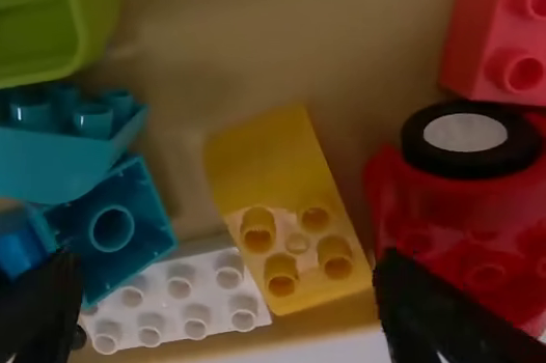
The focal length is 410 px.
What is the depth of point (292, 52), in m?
0.115
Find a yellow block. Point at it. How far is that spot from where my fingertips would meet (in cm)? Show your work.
Where the fingertips would meet: pixel (224, 271), depth: about 9.5 cm
Yellow block: pixel (274, 192), depth: about 10.8 cm
Forward = object depth - fingertip depth = 10.8 - 9.5 = 1.3 cm
Right of the fingertips: about 1.3 cm
Down from the fingertips: about -1.6 cm
Total distance = sqrt(forward^2 + right^2 + down^2) = sqrt(1.3^2 + 1.3^2 + (-1.6)^2) = 2.4 cm
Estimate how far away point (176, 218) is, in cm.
13.4
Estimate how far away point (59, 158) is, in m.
0.096
